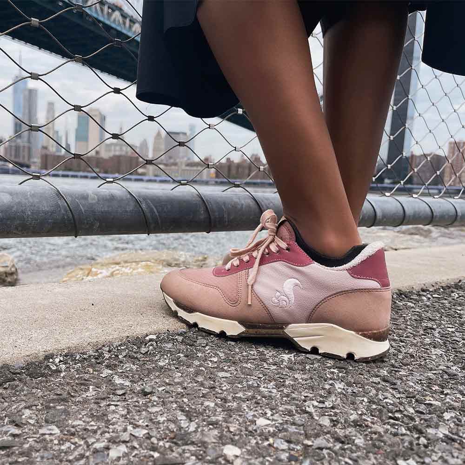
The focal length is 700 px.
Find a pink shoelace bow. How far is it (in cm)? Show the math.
Pixel: (258, 248)
Endpoints: (247, 302), (275, 215)
Size in the image = sqrt((275 - 247)^2 + (302 - 215)^2) = 91 px
Physical size: about 11.1 cm
Depth = focal length * physical size / size in the image = 700 * 11.1 / 91 = 85.4 cm
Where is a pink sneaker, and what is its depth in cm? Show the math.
Pixel: (289, 295)
Endpoints: (162, 280), (389, 308)
Size in the image = sqrt((389 - 162)^2 + (308 - 280)^2) = 229 px
Physical size: about 26.4 cm
Depth = focal length * physical size / size in the image = 700 * 26.4 / 229 = 80.7 cm
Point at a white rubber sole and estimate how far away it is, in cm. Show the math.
Pixel: (295, 334)
Endpoints: (167, 304), (387, 350)
Size in the image = sqrt((387 - 167)^2 + (350 - 304)^2) = 225 px
Physical size: about 25.4 cm
Depth = focal length * physical size / size in the image = 700 * 25.4 / 225 = 79.0 cm
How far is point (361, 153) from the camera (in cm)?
88.7
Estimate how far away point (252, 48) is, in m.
0.742
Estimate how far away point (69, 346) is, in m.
0.765
